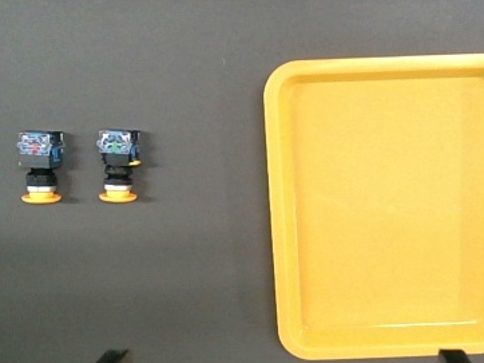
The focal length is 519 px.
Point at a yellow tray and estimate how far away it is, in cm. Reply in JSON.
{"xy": [393, 204], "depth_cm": 58.4}
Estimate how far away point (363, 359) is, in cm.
62.5
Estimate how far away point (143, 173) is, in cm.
58.6
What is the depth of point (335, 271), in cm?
60.1
